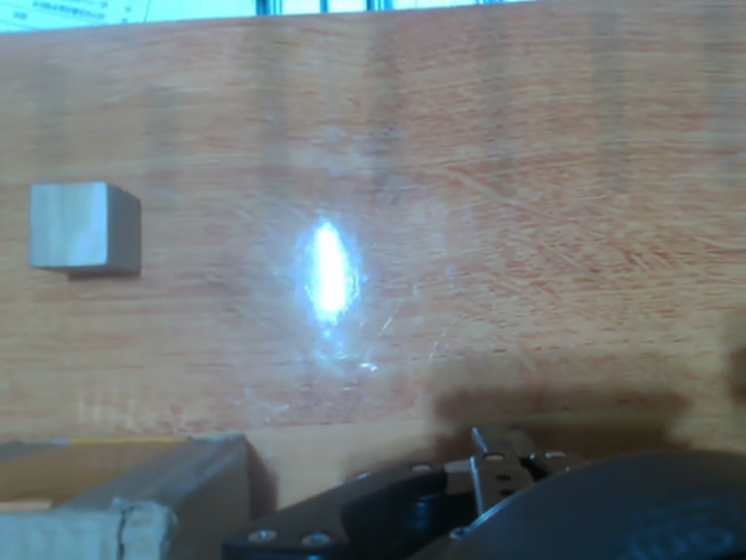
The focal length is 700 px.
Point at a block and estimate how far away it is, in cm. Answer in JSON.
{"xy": [84, 212], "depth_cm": 25.2}
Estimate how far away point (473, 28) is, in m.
0.29
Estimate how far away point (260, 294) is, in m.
0.28
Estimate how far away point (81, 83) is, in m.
0.29
